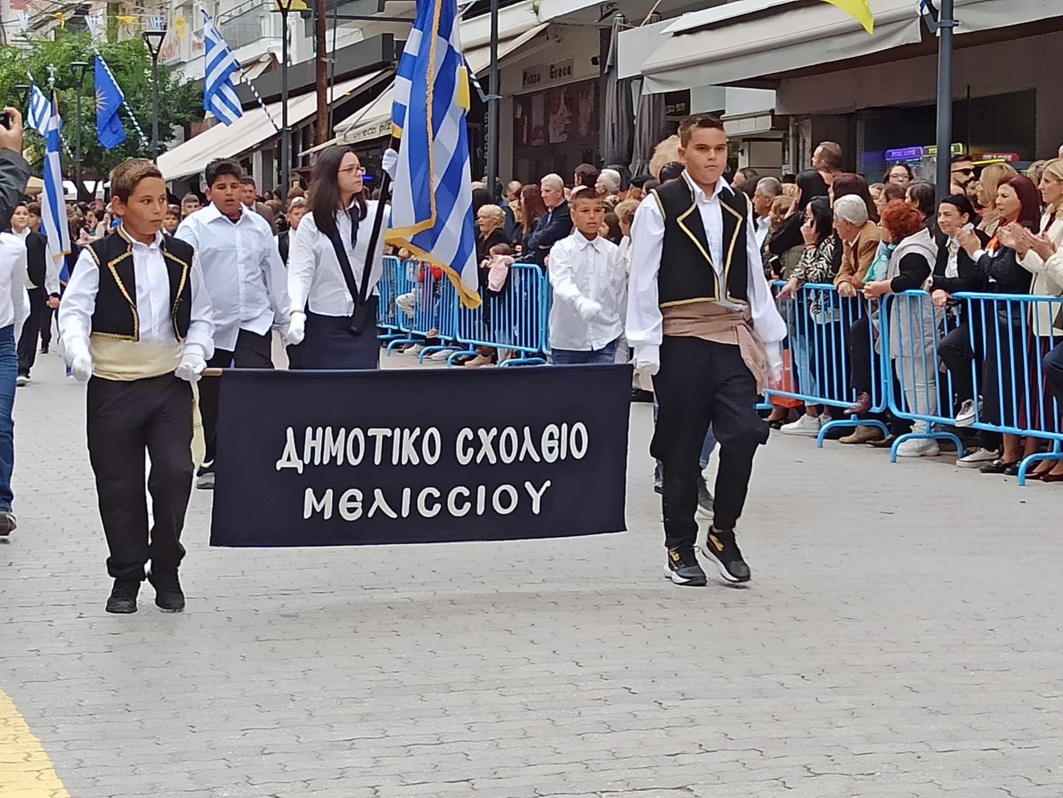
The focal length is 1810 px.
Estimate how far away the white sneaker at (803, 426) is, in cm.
1339.1
